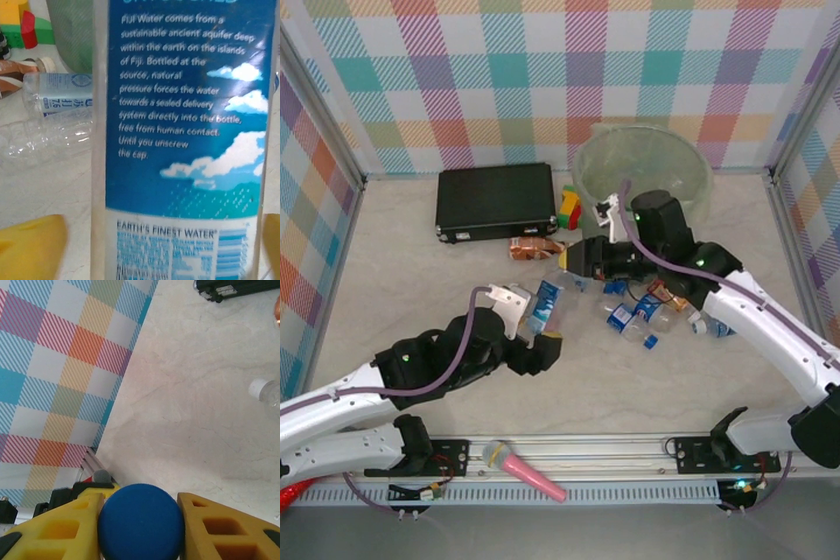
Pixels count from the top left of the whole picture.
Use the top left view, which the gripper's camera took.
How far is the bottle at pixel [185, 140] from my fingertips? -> About 5.0 cm.
